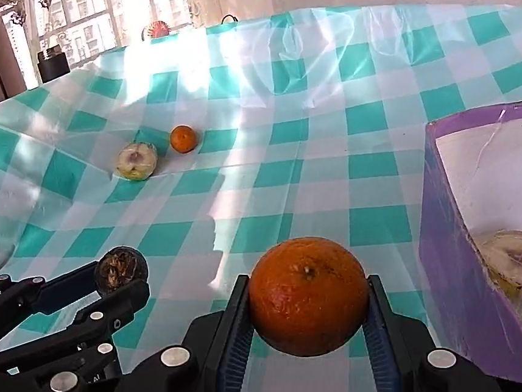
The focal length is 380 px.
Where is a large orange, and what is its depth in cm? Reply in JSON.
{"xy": [306, 289], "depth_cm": 10.1}
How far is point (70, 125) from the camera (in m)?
0.48
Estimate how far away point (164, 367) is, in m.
0.07
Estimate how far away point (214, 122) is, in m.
0.58
